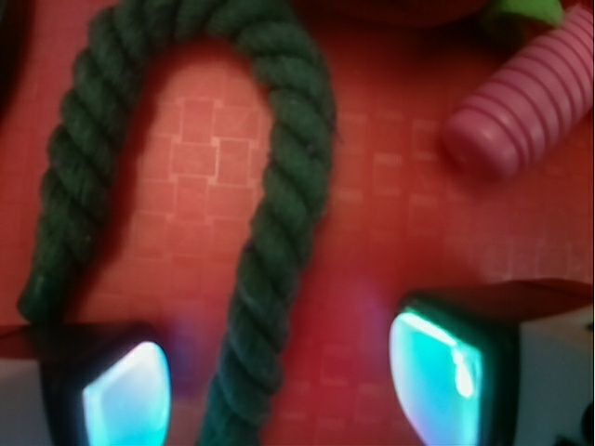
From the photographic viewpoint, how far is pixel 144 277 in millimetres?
62

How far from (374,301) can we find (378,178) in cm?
2.6

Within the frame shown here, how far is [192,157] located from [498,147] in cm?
5.8

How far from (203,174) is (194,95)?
17mm

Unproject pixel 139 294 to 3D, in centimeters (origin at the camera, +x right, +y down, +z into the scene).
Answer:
(-2.9, 1.4, 6.2)

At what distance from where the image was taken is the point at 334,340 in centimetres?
6.3

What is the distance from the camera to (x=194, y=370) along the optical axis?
6.2 centimetres

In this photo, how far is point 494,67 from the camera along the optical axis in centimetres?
6.6

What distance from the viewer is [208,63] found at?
2.55 inches

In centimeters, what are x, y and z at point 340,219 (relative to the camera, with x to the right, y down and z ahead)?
(1.2, -0.2, 6.4)

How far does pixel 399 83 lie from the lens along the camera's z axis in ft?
0.217

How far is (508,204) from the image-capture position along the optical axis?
6.6 centimetres

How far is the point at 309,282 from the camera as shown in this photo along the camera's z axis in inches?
2.50

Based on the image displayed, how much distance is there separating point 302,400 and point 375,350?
0.018 m

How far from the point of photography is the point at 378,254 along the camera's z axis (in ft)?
0.211

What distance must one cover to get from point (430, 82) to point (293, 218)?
0.045m

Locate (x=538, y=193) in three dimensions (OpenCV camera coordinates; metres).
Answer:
(0.059, -0.008, 0.067)
